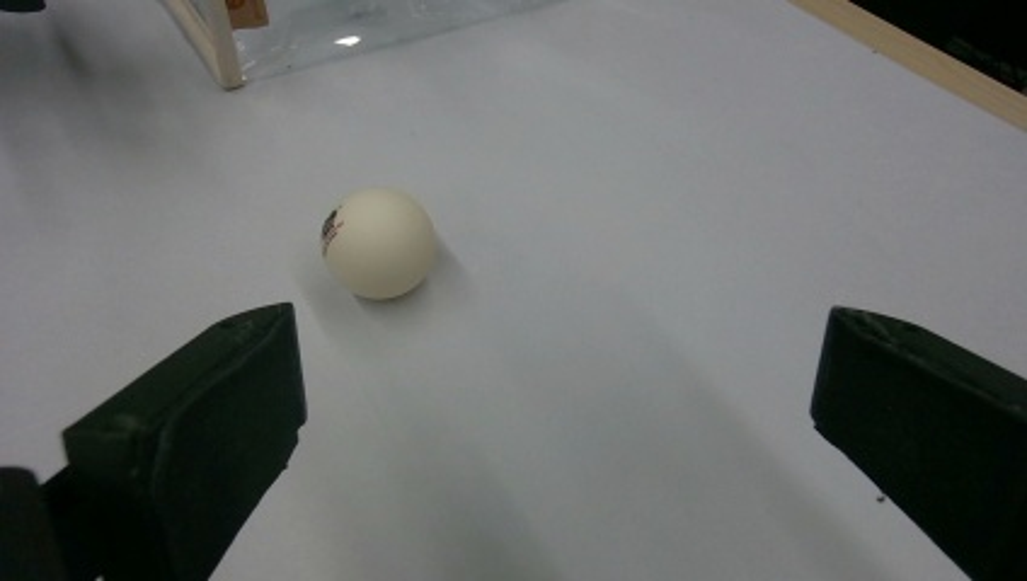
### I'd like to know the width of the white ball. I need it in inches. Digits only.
1.4

